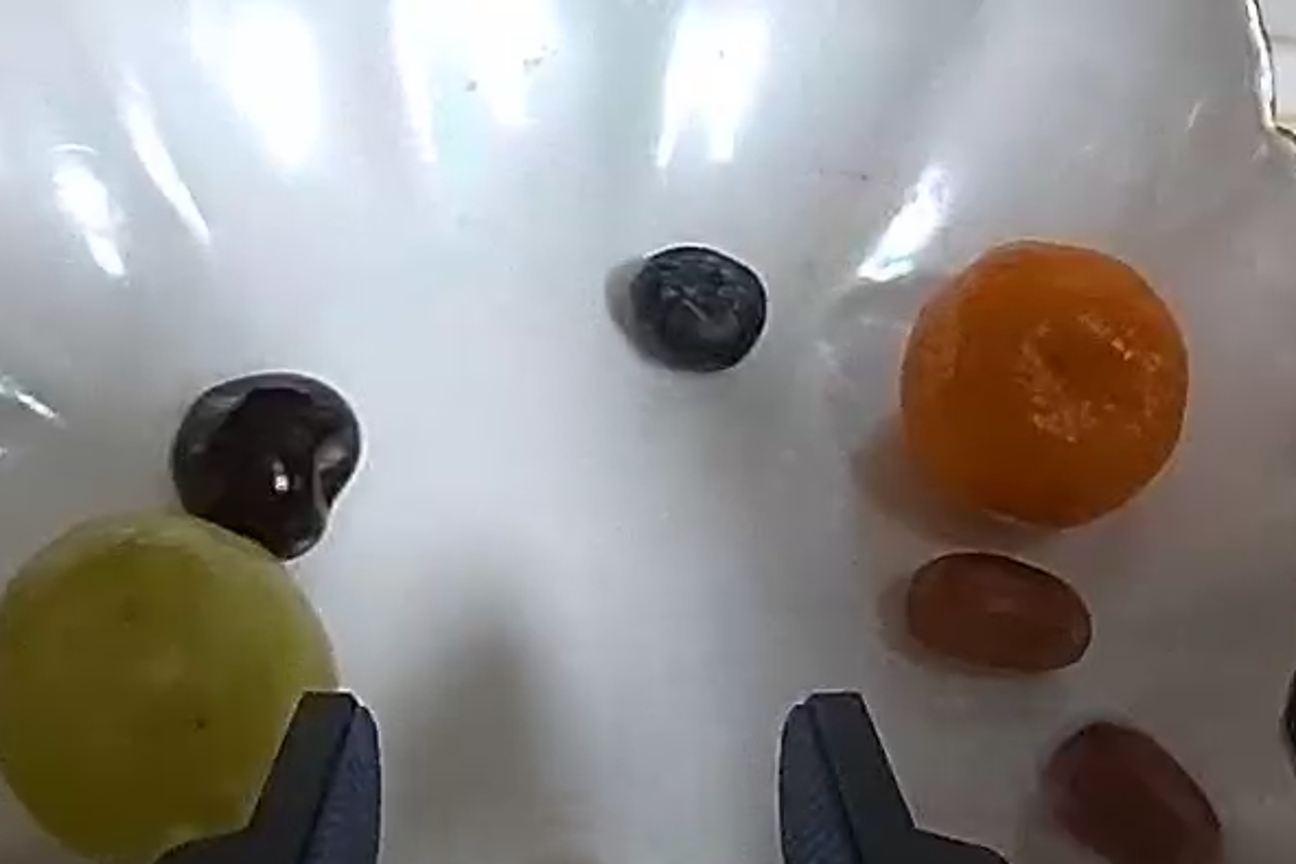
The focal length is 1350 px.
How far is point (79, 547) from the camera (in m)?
0.158
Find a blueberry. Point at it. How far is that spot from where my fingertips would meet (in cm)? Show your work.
Where the fingertips would meet: pixel (575, 736), depth ≈ 13.1 cm
Blueberry: pixel (697, 305), depth ≈ 21.7 cm
Forward = object depth - fingertip depth = 21.7 - 13.1 = 8.6 cm
Right of the fingertips ≈ 2.0 cm
Down from the fingertips ≈ -4.8 cm
Distance = sqrt(forward^2 + right^2 + down^2) = sqrt(8.6^2 + 2.0^2 + (-4.8)^2) = 10.0 cm
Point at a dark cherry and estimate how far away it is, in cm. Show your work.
Position in the image: (270, 458)
Edges: (184, 413), (343, 492)
Size in pixels = sqrt((343 - 184)^2 + (492 - 413)^2) = 178 px
Physical size ≈ 2.6 cm
Distance = focal length * physical size / size in pixels = 1350 * 2.6 / 178 = 19.7 cm
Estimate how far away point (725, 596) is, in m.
0.205
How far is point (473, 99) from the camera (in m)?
0.238
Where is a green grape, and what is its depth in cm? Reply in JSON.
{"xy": [149, 714], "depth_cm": 15.0}
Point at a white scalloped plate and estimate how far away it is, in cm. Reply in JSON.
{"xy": [506, 42], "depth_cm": 23.7}
